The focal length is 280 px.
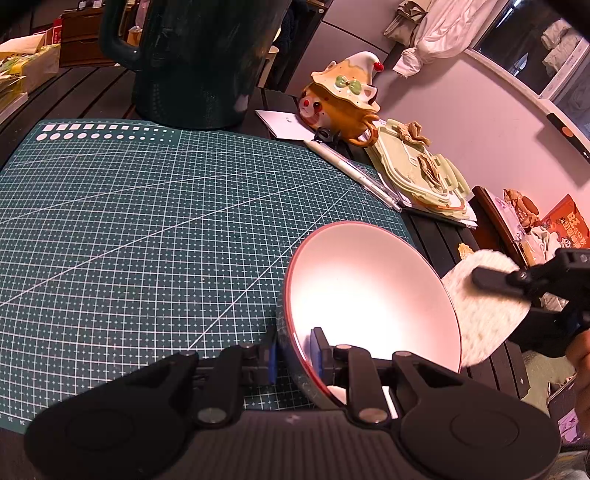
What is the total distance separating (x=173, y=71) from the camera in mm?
196

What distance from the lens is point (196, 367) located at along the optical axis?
3.40 inches

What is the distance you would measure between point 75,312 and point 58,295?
0.059ft

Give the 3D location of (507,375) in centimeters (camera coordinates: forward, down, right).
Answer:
(25.5, 13.6, 27.7)

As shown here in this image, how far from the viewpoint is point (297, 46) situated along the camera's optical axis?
3.625ft

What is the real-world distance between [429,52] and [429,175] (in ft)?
3.86

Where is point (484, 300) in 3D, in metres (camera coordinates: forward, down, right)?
(0.153, 0.020, 0.130)

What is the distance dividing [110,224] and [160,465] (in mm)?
176

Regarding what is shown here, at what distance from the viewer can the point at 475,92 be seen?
0.88 meters

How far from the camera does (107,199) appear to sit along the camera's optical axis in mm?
171

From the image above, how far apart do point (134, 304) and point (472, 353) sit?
0.22 metres

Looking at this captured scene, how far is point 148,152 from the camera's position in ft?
0.69

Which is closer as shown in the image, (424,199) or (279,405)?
(279,405)

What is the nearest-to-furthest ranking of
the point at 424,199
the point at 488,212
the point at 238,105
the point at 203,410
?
the point at 203,410 → the point at 238,105 → the point at 424,199 → the point at 488,212

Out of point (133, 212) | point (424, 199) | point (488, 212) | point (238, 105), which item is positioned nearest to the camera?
point (133, 212)

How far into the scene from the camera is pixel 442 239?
13.20 inches

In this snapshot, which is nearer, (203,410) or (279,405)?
(203,410)

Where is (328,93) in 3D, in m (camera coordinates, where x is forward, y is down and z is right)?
(0.300, -0.229, 0.045)

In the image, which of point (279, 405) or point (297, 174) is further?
point (297, 174)

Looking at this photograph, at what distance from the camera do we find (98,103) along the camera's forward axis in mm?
224

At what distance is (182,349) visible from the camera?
0.14 m

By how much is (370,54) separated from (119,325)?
0.40m

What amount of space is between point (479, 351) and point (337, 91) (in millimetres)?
325
